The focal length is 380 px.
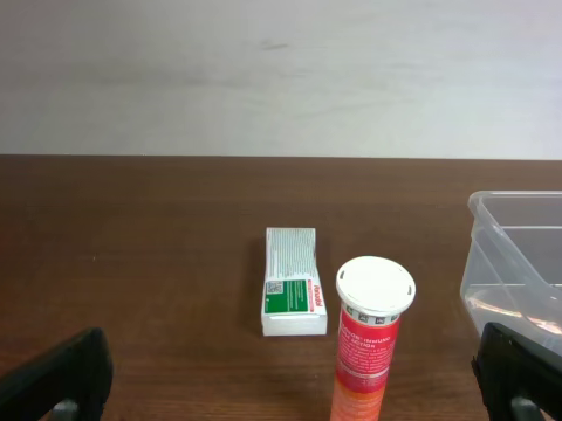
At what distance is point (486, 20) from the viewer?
511mm

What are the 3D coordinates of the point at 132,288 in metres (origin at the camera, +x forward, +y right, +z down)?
(0.362, -0.139, 0.073)

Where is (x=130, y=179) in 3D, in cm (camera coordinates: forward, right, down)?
(55.9, -21.7, -4.5)

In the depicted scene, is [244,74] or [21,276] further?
[244,74]

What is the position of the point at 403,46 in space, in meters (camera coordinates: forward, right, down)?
(0.533, 0.175, -0.235)

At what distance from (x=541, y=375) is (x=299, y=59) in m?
0.542

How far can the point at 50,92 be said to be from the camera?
59.1 centimetres

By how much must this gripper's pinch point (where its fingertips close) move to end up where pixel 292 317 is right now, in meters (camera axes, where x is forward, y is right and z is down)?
(0.199, 0.006, 0.049)

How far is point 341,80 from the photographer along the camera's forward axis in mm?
561

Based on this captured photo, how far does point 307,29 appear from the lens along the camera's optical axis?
530mm

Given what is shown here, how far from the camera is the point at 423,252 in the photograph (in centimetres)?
40.0

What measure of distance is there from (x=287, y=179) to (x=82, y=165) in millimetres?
325

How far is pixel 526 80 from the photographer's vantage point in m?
0.547

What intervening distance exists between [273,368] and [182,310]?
10.1 cm

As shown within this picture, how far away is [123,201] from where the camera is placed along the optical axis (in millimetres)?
504

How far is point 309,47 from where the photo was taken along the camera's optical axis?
541 millimetres

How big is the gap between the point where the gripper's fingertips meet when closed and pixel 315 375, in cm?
20.3

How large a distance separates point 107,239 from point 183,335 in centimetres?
17.9

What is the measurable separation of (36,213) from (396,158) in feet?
1.701

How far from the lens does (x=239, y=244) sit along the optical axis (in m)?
0.418

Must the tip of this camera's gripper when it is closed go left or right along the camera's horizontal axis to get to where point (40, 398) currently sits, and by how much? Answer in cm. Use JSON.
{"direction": "left", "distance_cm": 4.8}

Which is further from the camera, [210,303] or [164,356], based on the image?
[210,303]

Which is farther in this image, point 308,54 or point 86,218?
point 308,54

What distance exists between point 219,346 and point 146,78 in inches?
17.12

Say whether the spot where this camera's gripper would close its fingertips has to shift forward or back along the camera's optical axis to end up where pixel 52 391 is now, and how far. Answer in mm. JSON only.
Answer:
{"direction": "back", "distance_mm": 20}

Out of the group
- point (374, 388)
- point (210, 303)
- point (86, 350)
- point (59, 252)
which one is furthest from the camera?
point (59, 252)

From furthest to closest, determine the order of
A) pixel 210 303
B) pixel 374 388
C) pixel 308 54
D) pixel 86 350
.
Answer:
pixel 308 54 → pixel 210 303 → pixel 374 388 → pixel 86 350
